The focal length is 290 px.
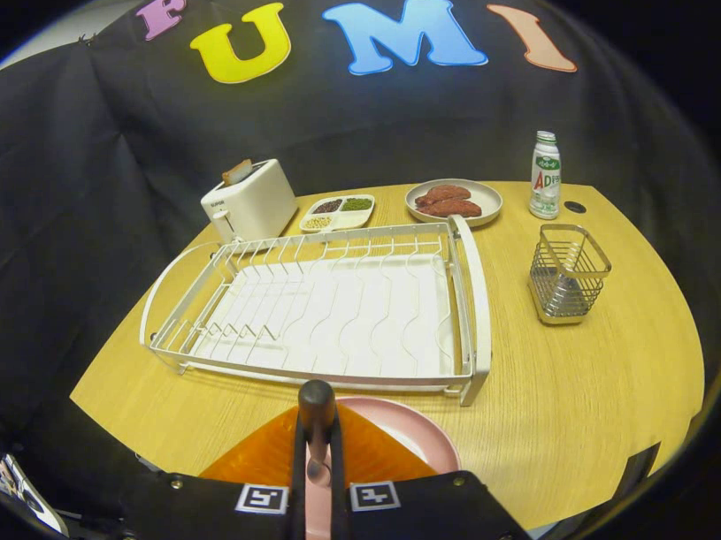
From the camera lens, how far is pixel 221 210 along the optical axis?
1.664 ft

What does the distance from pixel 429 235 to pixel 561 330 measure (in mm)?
290

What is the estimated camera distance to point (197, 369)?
342 mm

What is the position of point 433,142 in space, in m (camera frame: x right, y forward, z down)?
(0.193, 0.658, -0.371)

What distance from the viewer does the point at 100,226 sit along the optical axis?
66.1 cm

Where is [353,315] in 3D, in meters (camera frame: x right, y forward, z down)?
(-0.009, 0.378, 0.068)

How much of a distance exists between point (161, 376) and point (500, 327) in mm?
489

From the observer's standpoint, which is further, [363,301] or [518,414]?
[363,301]

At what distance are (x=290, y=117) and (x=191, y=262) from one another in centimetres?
51.0

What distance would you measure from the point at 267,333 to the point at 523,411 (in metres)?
0.34

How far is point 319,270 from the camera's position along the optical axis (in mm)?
469

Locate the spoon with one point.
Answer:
(317, 403)

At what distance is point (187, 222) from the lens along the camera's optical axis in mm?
944

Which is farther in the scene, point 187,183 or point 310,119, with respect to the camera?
point 187,183

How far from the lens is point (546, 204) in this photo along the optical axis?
46.2 centimetres

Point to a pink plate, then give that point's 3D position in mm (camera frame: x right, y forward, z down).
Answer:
[409, 429], at (51, 228, 167)

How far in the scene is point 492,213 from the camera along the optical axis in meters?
0.48

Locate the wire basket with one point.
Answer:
(568, 275)

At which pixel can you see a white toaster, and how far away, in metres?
[249,200], 0.514 metres

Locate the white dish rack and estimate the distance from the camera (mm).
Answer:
[329,310], 392 mm

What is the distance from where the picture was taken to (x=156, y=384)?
329 mm

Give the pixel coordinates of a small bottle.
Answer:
(545, 176)

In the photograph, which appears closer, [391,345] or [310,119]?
[391,345]
